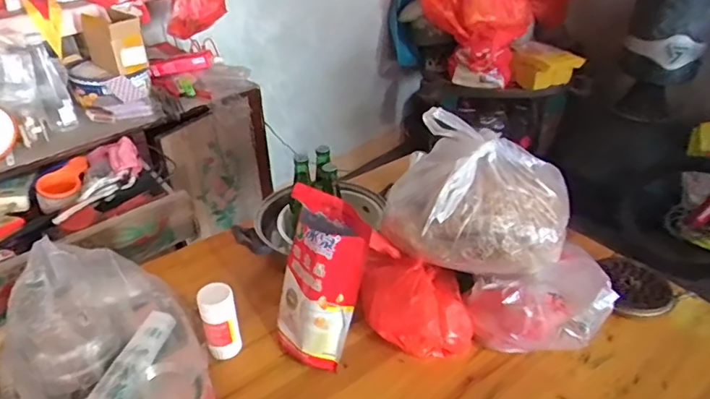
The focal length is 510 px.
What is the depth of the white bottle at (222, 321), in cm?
79.1
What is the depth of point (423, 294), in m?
0.767
